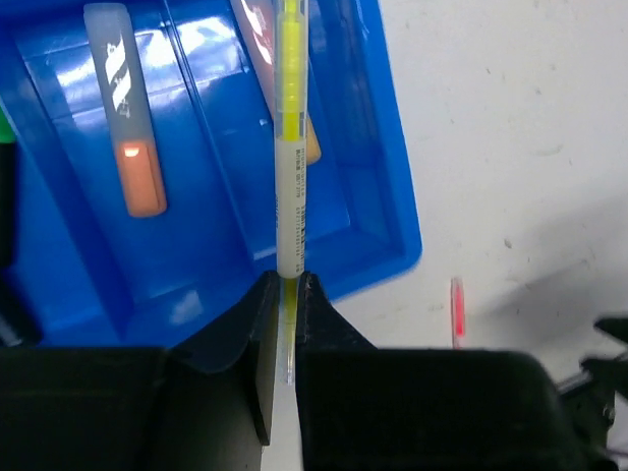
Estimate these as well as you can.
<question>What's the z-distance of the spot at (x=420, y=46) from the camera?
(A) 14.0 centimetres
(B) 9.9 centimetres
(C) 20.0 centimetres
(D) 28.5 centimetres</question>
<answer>(D)</answer>
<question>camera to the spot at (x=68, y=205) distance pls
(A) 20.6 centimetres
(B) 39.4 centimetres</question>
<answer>(A)</answer>
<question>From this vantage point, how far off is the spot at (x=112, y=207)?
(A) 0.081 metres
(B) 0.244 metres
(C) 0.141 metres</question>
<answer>(B)</answer>
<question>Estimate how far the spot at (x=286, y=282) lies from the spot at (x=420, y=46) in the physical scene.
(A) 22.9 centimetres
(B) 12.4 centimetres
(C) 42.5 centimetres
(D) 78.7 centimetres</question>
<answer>(A)</answer>
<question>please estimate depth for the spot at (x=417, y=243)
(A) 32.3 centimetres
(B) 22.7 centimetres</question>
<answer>(B)</answer>
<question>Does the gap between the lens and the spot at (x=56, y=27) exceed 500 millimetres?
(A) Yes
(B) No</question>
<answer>(B)</answer>
